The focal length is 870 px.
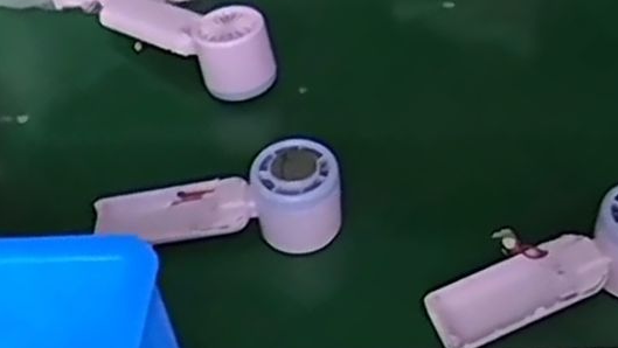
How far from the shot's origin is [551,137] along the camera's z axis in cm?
93.4

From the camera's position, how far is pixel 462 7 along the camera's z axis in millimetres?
829

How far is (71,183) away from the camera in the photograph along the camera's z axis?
70.2 cm

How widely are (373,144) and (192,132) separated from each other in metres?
0.282

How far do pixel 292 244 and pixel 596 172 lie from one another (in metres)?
0.494

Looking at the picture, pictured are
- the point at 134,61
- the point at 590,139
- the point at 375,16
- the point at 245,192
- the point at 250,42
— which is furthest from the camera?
the point at 590,139

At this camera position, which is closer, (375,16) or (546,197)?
(375,16)

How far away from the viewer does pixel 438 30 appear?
851 millimetres

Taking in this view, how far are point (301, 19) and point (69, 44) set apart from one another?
0.701 feet

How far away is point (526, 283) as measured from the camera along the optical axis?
52.4cm

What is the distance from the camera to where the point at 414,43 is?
2.838ft

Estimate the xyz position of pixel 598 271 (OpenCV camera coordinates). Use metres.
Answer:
(0.173, 0.058, 0.510)

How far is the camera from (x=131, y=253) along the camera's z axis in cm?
40.4

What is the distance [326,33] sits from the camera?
0.843 m

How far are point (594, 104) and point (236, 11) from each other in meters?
0.439

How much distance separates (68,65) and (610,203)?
483 millimetres

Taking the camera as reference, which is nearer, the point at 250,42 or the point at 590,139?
the point at 250,42

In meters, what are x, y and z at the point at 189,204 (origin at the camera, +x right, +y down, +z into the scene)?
(-0.079, 0.020, 0.588)

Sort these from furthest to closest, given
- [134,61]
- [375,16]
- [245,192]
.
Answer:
[375,16], [134,61], [245,192]

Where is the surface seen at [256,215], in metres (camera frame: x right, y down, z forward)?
(-0.034, 0.027, 0.568)

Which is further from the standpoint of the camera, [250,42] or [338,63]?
[338,63]

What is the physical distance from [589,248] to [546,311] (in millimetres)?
48

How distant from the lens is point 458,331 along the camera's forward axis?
1.709 ft
